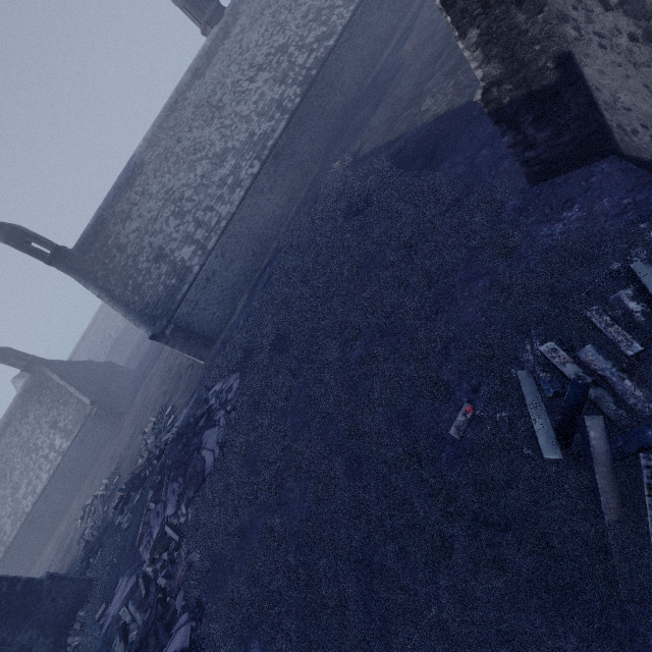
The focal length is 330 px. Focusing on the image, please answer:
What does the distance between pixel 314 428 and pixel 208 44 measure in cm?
2674

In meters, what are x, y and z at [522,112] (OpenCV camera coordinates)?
(3.29, -3.58, 5.47)

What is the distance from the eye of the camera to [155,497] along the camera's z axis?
13.2 m

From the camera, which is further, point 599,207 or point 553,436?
point 599,207

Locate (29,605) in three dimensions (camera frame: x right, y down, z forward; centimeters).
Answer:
(-1211, 1141, 1330)

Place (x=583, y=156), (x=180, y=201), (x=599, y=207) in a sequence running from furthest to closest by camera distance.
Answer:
(x=180, y=201) → (x=583, y=156) → (x=599, y=207)

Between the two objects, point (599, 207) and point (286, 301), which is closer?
point (599, 207)

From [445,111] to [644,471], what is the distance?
11.6m

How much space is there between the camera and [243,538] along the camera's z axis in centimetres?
845

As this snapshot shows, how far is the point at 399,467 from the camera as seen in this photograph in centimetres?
570

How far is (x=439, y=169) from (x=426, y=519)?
355 inches

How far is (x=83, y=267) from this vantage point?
66.5 ft

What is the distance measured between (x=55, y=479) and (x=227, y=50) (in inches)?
1545

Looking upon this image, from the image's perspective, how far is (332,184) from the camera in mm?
15102

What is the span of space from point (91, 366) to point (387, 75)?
41.9 meters

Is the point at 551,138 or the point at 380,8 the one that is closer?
the point at 551,138

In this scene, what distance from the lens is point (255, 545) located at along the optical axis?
7367 mm

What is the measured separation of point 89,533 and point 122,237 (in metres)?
18.8

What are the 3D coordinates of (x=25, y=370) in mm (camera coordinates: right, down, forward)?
(-30313, 4477, 32938)

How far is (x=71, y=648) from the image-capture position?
40.7ft

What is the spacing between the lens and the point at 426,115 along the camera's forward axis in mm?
11938

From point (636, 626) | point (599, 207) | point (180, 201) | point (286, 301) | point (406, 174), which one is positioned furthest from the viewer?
point (180, 201)

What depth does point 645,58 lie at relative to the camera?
11.3 feet
